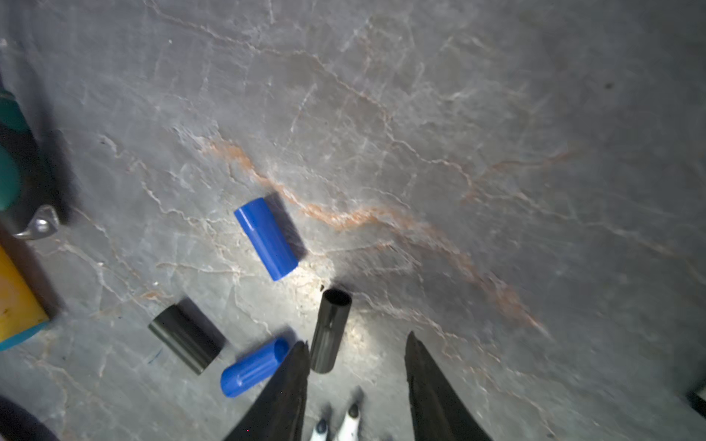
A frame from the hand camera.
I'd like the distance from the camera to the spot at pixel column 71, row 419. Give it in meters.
0.164 meters

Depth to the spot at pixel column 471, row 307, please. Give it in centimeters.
11.3 centimeters

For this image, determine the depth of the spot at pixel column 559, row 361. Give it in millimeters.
112 millimeters

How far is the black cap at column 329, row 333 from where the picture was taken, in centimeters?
11.3 centimeters

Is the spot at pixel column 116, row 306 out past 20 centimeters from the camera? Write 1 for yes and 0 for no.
0

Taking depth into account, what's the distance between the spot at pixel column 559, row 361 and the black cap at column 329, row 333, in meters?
0.103 meters

